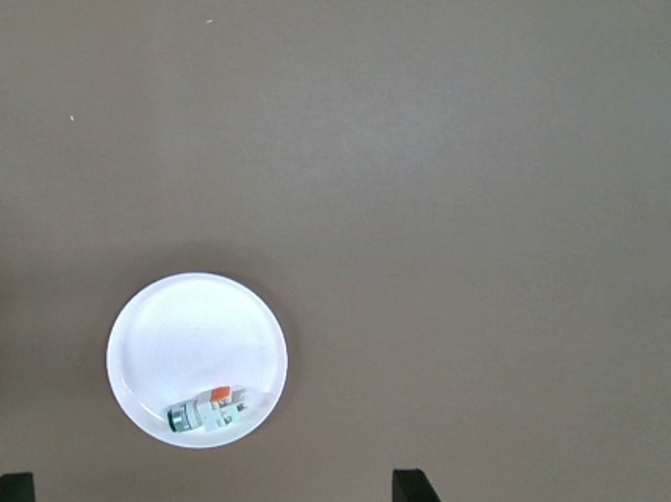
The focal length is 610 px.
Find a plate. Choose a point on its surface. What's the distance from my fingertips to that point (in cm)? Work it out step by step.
Where the fingertips would meet: pixel (213, 480), depth: about 16.4 cm
Plate: pixel (188, 337), depth: about 62.8 cm
Ahead = object depth - fingertip depth = 62.8 - 16.4 = 46.4 cm
Right of the fingertips: about -5.7 cm
Down from the fingertips: about 2.0 cm
Distance = sqrt(ahead^2 + right^2 + down^2) = sqrt(46.4^2 + (-5.7)^2 + 2.0^2) = 46.8 cm
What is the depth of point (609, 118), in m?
0.60
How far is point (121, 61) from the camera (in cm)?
60.2
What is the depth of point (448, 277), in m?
0.62
